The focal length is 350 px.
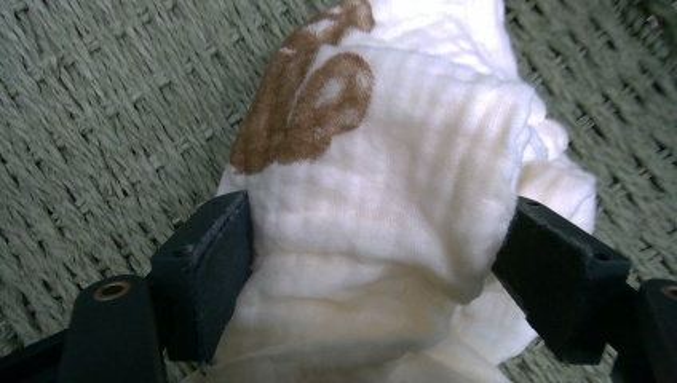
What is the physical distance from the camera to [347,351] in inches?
3.11

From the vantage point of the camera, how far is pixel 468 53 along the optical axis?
9.5 centimetres

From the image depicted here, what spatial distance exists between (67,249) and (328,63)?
0.370 ft

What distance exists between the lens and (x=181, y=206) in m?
0.12

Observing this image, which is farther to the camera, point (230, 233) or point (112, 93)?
point (112, 93)

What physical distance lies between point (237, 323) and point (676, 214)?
0.16 m

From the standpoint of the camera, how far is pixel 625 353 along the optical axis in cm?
6.3

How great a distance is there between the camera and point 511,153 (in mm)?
76

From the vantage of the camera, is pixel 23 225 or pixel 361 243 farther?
pixel 23 225

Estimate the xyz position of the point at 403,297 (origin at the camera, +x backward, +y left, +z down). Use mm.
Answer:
(-82, -15, 25)

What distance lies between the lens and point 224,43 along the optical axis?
13.3 cm

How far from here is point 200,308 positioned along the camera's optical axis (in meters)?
0.07

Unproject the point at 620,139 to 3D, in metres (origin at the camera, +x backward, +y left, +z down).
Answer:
(-0.130, -0.107, -0.020)

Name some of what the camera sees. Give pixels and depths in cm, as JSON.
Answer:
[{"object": "cloth", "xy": [376, 184], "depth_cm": 8.4}]

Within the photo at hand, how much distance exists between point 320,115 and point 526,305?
67mm

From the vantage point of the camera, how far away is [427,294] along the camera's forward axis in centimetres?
8.2

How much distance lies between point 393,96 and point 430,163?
0.059 ft

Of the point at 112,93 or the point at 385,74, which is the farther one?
the point at 112,93
